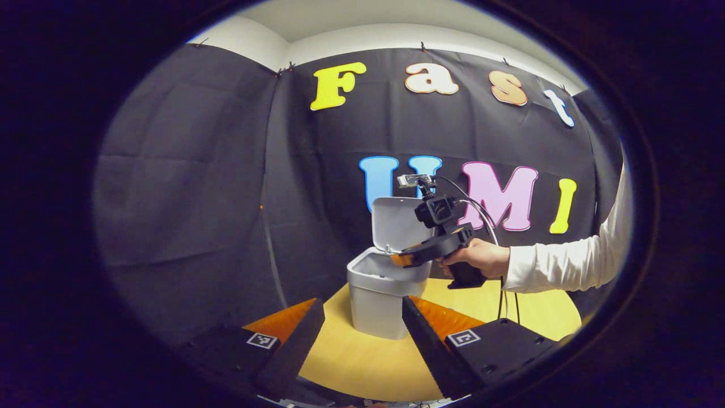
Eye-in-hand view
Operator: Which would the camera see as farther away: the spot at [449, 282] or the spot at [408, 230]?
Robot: spot at [449, 282]
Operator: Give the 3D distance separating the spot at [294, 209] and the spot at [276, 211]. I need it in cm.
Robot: 9.4
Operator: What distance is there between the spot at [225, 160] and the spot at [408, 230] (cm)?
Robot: 77.3
